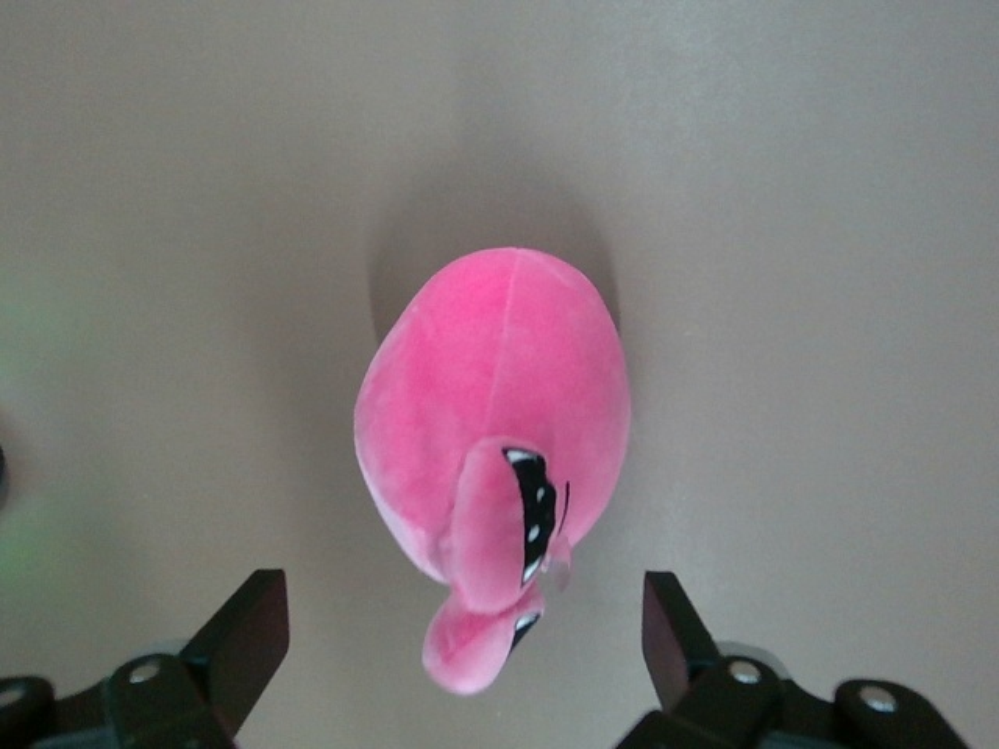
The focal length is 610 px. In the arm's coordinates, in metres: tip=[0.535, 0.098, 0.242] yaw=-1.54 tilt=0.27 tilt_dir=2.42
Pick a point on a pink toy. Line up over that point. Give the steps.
Pink toy: at (492, 453)
Spot straight below the gripper: (502, 517)
Error right in the image ≈ -0.005 m
Error up in the image ≈ 0.019 m
Image right, in the arm's axes = (cos(yaw), sin(yaw)) = (cos(-1.54), sin(-1.54)) = (0.031, -1.000)
Image up, in the arm's axes = (-sin(yaw), cos(yaw)) = (1.000, 0.031)
Move = error right · image right + error up · image up = -0.005 · (0.031, -1.000) + 0.019 · (1.000, 0.031) = (0.019, 0.006) m
Target = tip + move = (0.535, 0.098) + (0.019, 0.006) = (0.554, 0.104) m
Distance to move = √(0.019² + 0.006²) = 0.01992 m
Lined up already (within 0.02 m)? 0.01992 < 0.02, so yes
